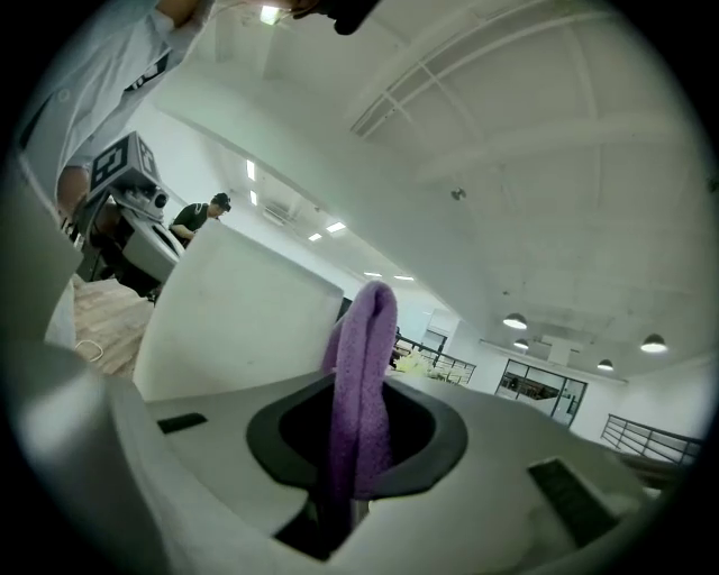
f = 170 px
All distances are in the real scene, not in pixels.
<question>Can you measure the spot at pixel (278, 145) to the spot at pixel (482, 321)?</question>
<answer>6.539 meters</answer>
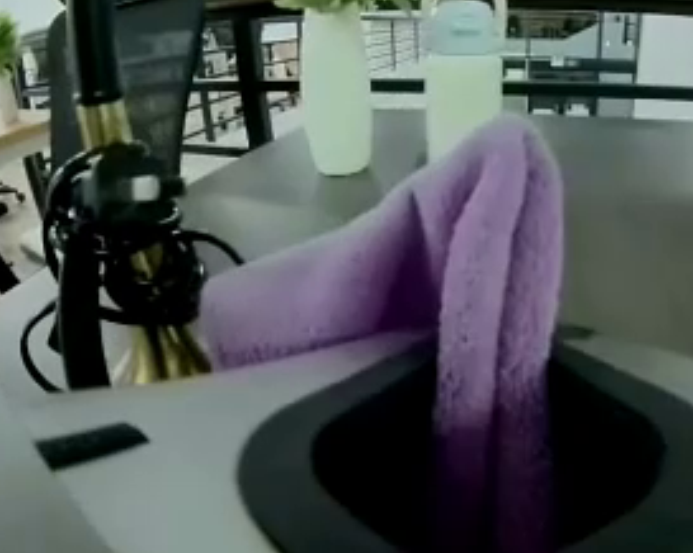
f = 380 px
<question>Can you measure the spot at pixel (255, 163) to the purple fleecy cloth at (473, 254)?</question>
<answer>0.452 meters</answer>
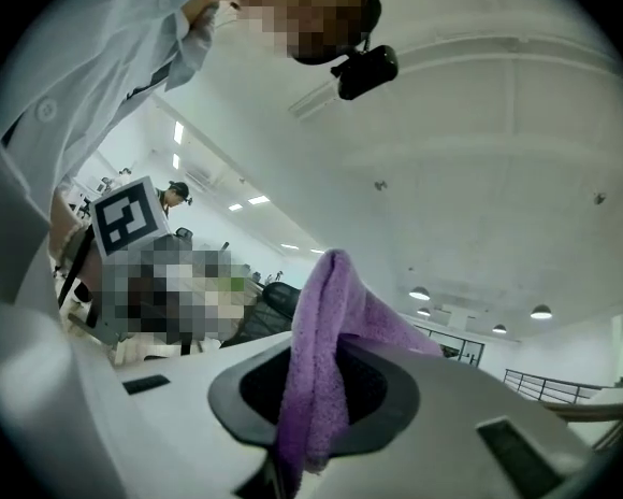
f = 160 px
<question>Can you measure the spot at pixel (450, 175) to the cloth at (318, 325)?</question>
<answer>2.920 meters</answer>
